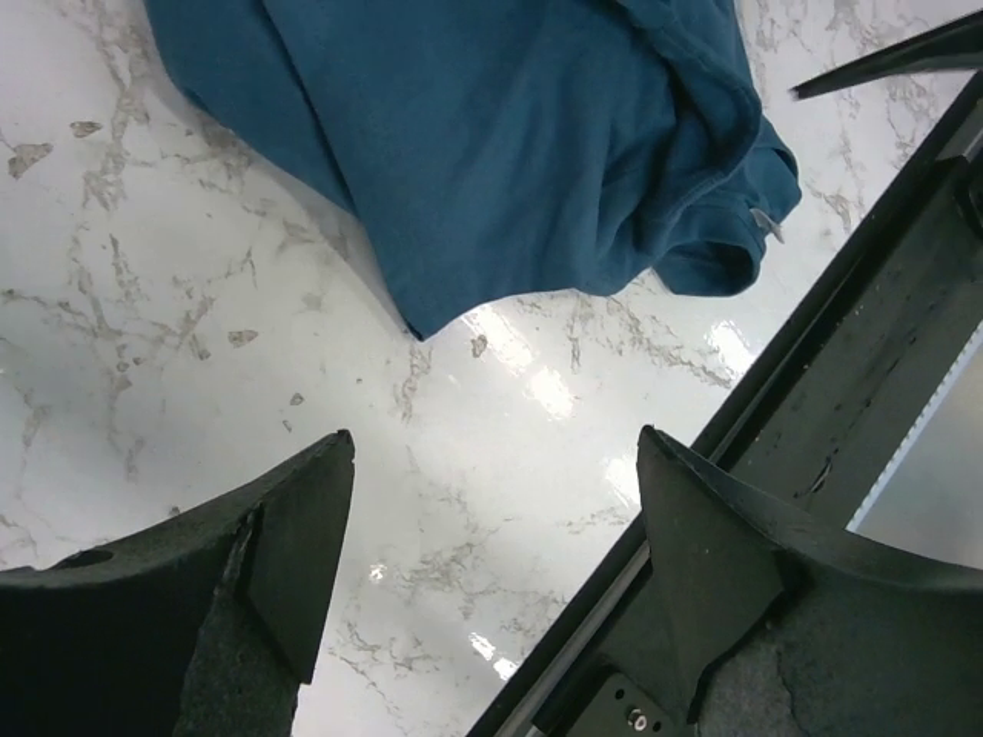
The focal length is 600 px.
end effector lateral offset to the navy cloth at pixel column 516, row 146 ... right by 0.3 inches
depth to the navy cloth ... 9.6 inches
